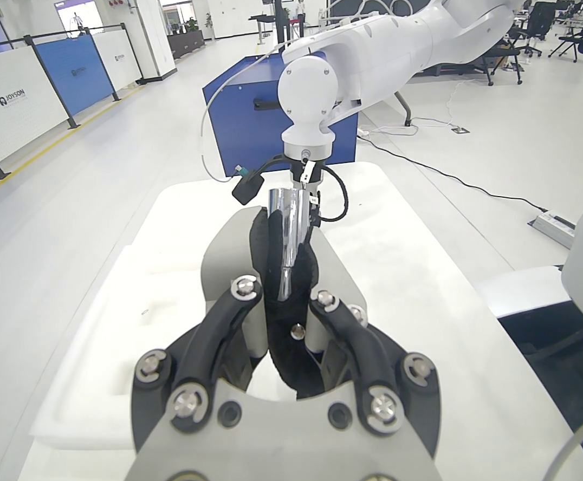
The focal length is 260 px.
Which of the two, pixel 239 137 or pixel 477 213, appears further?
pixel 477 213

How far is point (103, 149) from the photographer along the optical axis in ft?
8.747

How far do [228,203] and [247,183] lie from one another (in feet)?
0.720

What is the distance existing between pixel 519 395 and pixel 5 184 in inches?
146.16

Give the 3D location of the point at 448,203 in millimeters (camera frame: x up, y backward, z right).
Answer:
(220, -1548, 945)

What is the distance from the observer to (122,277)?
42.0 centimetres

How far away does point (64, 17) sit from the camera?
4001 mm

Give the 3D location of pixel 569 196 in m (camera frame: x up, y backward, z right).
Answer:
(0.270, -1.504, 1.714)

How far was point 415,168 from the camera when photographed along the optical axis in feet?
6.184

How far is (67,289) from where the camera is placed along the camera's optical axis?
1.257 meters

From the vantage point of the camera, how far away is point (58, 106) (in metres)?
3.147

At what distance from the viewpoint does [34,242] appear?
1560 millimetres

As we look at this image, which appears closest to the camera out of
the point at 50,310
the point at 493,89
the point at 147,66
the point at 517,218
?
the point at 50,310

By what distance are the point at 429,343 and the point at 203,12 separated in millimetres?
7880

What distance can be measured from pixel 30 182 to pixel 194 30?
571.9 cm

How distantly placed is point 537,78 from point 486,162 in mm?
3158

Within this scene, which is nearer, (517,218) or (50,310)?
(50,310)

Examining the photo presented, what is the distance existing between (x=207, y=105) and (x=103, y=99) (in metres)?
5.182

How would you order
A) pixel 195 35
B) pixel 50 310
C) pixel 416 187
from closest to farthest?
pixel 50 310
pixel 416 187
pixel 195 35

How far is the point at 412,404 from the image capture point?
0.215 ft

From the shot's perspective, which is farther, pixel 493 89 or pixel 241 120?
pixel 493 89

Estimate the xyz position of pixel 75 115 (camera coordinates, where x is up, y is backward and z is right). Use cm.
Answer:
(183.4, -350.4, -317.2)

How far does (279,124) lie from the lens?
695mm
